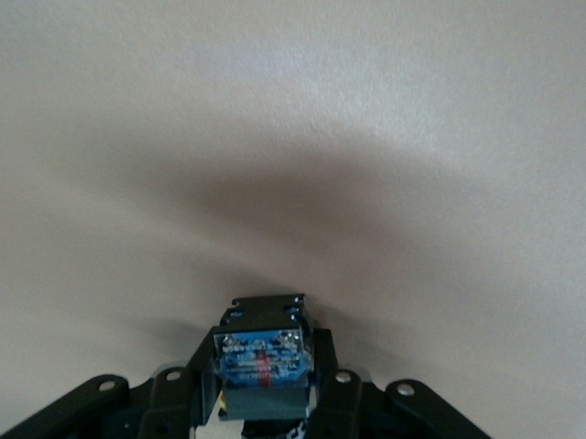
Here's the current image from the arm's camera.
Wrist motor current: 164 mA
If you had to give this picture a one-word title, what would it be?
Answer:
Gripper
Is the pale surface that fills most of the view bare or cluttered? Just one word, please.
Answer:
Bare
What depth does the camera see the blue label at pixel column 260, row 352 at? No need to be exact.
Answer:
0.13 m
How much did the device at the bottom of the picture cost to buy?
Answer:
I can't tell its price from a photo.
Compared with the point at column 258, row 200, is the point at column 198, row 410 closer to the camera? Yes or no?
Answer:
yes
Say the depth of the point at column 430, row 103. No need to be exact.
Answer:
0.13 m
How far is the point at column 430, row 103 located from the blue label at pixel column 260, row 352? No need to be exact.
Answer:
0.11 m
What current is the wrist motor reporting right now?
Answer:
The wrist motor current reads 164 mA.
